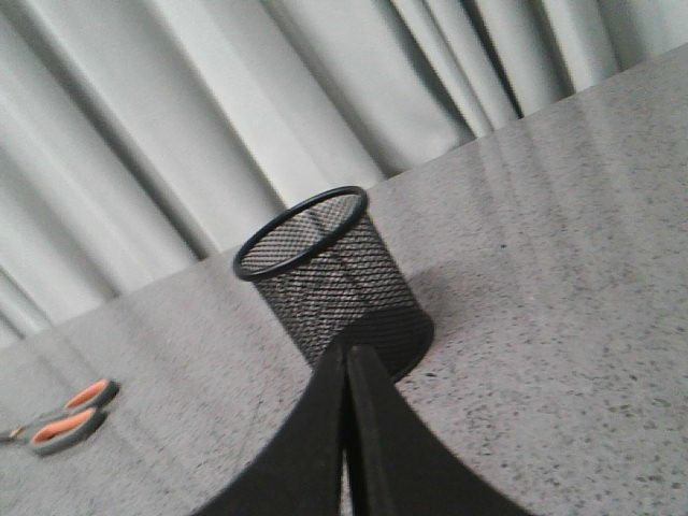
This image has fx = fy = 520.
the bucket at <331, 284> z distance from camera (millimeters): 272
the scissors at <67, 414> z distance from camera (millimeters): 467
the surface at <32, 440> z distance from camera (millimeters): 452
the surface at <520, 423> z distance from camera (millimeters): 232
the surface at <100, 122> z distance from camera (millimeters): 671
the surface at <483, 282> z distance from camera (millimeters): 339
